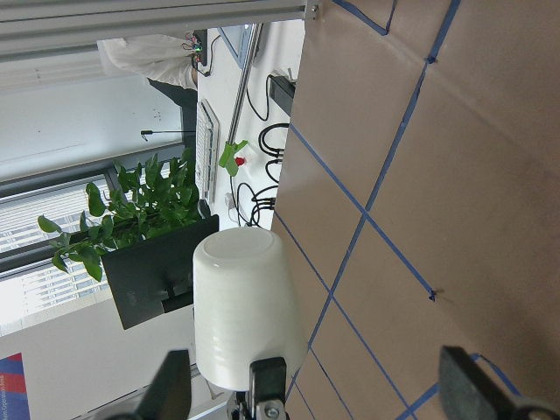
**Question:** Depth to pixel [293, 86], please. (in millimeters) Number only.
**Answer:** 837

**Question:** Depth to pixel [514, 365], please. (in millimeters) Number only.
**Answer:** 460

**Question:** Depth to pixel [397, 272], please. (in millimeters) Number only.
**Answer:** 599

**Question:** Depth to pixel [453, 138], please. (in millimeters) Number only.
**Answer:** 445

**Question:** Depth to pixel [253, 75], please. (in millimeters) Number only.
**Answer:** 992

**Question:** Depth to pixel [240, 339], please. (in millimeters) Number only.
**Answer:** 245

